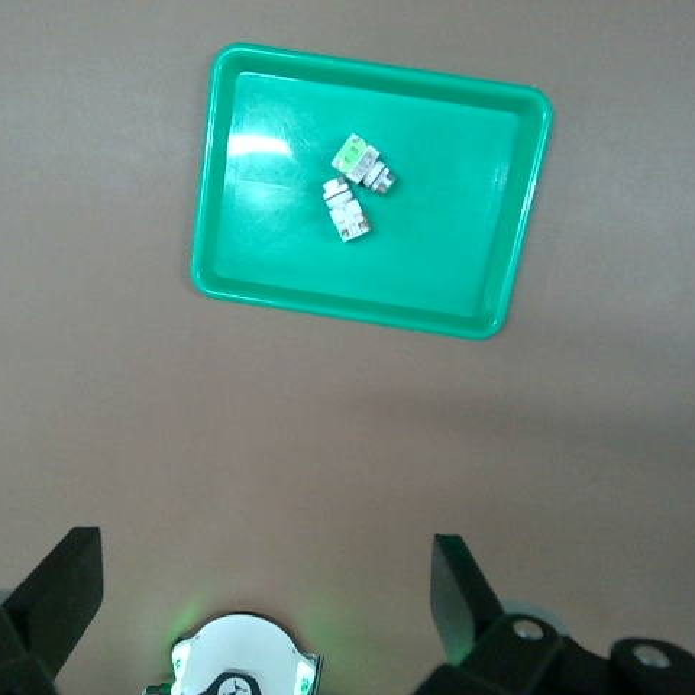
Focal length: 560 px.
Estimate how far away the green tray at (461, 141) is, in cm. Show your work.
Physical span ≈ 33.3 cm
Opposite edges: (203, 168), (527, 216)
Span in the image = √((527 − 203)² + (216 − 168)²) = 328 px
Distance = focal length × physical span / span in the image = 560 × 33.3 / 328 = 56.9 cm
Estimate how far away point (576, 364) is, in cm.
62.4
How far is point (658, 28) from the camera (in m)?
0.54
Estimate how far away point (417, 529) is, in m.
0.68
